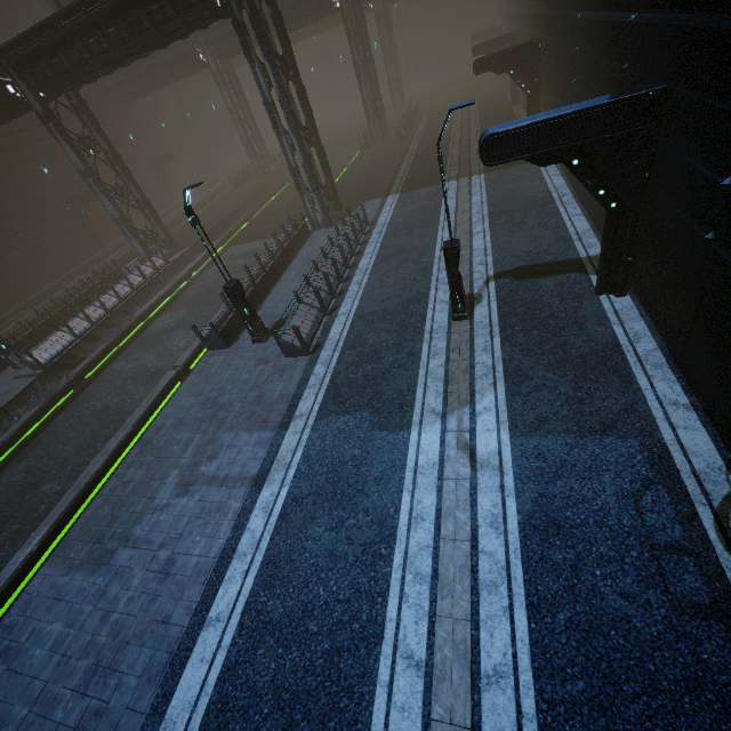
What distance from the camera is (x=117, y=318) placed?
2161 cm

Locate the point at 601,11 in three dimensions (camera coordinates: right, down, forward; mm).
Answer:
(7361, -11032, 11406)

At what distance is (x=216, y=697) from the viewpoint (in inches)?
239

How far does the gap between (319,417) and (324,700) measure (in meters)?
5.94

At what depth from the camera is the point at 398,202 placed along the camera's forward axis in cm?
2166

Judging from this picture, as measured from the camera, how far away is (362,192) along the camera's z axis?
25312 mm

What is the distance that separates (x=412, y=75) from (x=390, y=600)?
76.7 metres

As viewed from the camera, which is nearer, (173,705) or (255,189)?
(173,705)

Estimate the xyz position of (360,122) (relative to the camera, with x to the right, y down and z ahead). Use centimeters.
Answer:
(-71, -3360, 5059)

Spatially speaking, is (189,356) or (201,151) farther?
(201,151)

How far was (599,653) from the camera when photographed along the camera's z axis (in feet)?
16.9

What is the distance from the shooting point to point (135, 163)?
40375 millimetres

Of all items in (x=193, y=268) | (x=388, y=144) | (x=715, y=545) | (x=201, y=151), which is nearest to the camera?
(x=715, y=545)

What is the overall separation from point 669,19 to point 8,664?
18.5 metres

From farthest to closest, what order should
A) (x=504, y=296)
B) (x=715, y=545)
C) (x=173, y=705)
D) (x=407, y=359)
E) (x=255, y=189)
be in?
(x=255, y=189), (x=504, y=296), (x=407, y=359), (x=173, y=705), (x=715, y=545)

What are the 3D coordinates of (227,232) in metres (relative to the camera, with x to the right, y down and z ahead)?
(-10.91, -10.55, 28.97)

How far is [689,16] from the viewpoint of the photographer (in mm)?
6574

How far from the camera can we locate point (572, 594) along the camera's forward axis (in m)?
5.73

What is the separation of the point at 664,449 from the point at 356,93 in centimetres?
7744

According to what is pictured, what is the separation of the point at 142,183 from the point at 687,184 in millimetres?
48971

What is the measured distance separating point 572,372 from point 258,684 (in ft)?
29.4

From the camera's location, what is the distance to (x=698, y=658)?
4.86m

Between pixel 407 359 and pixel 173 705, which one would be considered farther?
pixel 407 359
